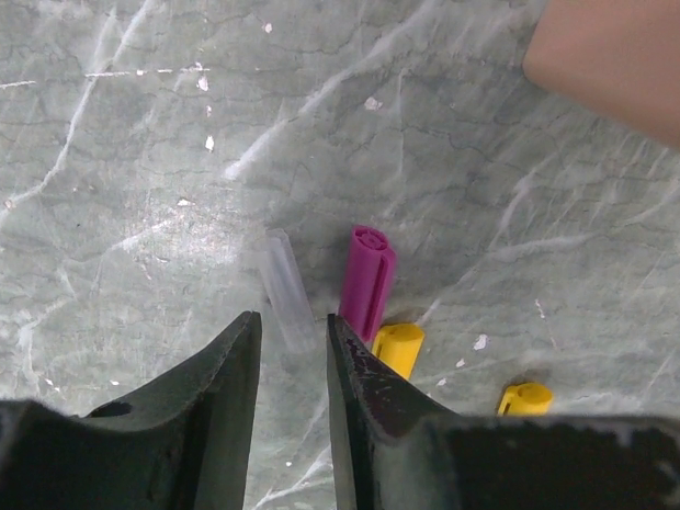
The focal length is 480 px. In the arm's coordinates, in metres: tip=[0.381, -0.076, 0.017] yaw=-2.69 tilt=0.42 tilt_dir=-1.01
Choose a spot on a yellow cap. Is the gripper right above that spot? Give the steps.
Yellow cap: pixel (397, 344)
Going straight down, the gripper lands at: (297, 305)
Gap right in the image: about 0.034 m
Gap up in the image: about -0.009 m
Image right, in the arm's axes = (cos(yaw), sin(yaw)) = (cos(-2.69), sin(-2.69)) = (-0.900, -0.436)
Image up, in the arm's axes = (-sin(yaw), cos(yaw)) = (0.436, -0.900)
Move = gap right * image right + gap up * image up = 0.034 * (-0.900, -0.436) + (-0.009) * (0.436, -0.900) = (-0.035, -0.007) m
New position = tip + move = (0.381, -0.076) + (-0.035, -0.007) = (0.346, -0.083) m
Distance to move = sqrt((-0.035)^2 + (-0.007)^2) = 0.036 m
Lined up (within 0.02 m)? 0.036 >= 0.02, so no
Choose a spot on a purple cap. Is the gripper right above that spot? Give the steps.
Purple cap: pixel (371, 257)
Going straight down, the gripper lands at: (297, 305)
Gap right in the image: about 0.023 m
Gap up in the image: about 0.023 m
Image right, in the arm's axes = (cos(yaw), sin(yaw)) = (cos(-2.69), sin(-2.69)) = (-0.900, -0.436)
Image up, in the arm's axes = (-sin(yaw), cos(yaw)) = (0.436, -0.900)
Move = gap right * image right + gap up * image up = 0.023 * (-0.900, -0.436) + 0.023 * (0.436, -0.900) = (-0.011, -0.031) m
New position = tip + move = (0.381, -0.076) + (-0.011, -0.031) = (0.370, -0.107) m
Distance to move = sqrt((-0.011)^2 + (-0.031)^2) = 0.033 m
Lined up (within 0.02 m)? 0.033 >= 0.02, so no
